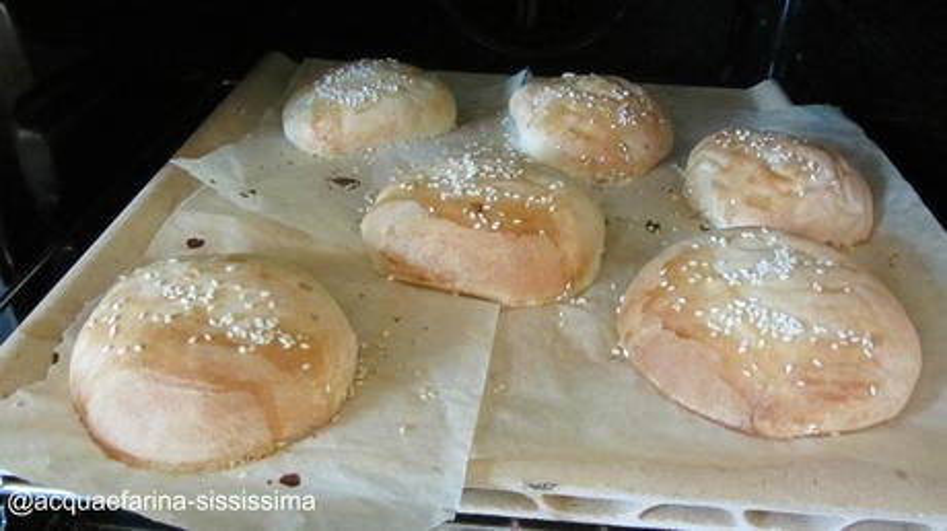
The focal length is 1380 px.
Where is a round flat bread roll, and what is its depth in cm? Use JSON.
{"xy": [770, 334], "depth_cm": 48.7}
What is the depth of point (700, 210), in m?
0.602
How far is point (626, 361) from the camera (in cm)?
50.5
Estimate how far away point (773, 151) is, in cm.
60.2
